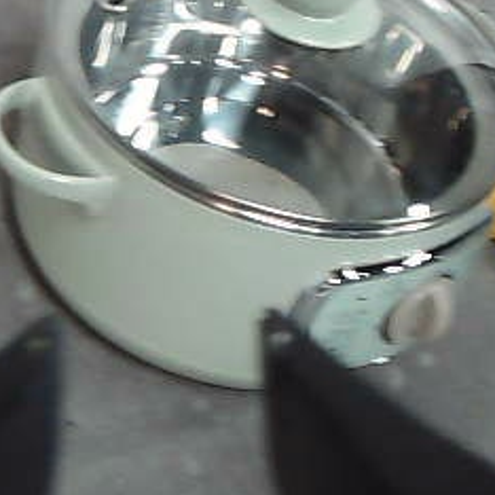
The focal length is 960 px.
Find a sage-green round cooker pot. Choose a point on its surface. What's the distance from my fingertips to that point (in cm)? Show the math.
Where the fingertips would meet: pixel (161, 343), depth ≈ 13.3 cm
Sage-green round cooker pot: pixel (168, 265), depth ≈ 41.3 cm
Forward = object depth − fingertip depth = 41.3 − 13.3 = 28.0 cm
Right of the fingertips ≈ 0.3 cm
Down from the fingertips ≈ 2.3 cm
Straight-line distance = √(forward² + right² + down²) = √(28.0² + 0.3² + 2.3²) = 28.1 cm
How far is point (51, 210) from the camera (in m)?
0.447
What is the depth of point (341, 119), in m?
0.568
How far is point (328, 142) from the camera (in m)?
0.575
